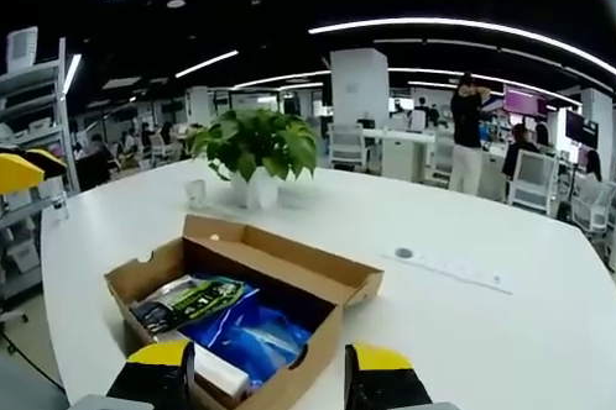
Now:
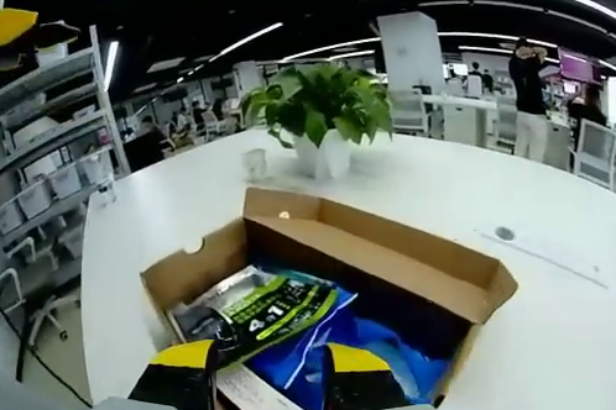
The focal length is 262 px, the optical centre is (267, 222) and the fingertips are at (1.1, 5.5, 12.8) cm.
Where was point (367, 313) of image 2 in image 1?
[269, 303]
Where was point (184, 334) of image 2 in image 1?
[139, 319]
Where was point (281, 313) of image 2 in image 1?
[207, 302]
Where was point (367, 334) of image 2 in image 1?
[265, 314]
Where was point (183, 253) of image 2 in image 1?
[137, 262]
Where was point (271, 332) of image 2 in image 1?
[199, 313]
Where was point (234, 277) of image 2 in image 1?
[174, 282]
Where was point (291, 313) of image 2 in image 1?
[213, 301]
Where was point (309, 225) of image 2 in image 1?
[234, 245]
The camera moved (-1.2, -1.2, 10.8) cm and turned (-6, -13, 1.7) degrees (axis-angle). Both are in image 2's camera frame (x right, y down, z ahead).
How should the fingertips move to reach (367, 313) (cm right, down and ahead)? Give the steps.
In image 1: (269, 303)
Lens distortion: too large to triangulate
Depth: about 20.4 cm
Right of the camera: about 8.7 cm
Down from the camera: about 7.8 cm
Offset = (right, down, depth) - fingertips = (8.7, 7.8, 20.4) - (1.1, 5.5, 12.8) = (7.6, 2.3, 7.6) cm
Between the fingers? no
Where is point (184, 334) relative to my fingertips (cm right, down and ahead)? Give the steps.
In image 1: (139, 319)
Lens distortion: too large to triangulate
Depth: about 23.5 cm
Right of the camera: about -8.2 cm
Down from the camera: about 11.1 cm
Offset = (right, down, depth) - fingertips = (-8.2, 11.1, 23.5) - (1.1, 5.5, 12.8) = (-9.3, 5.6, 10.7) cm
Between the fingers? no
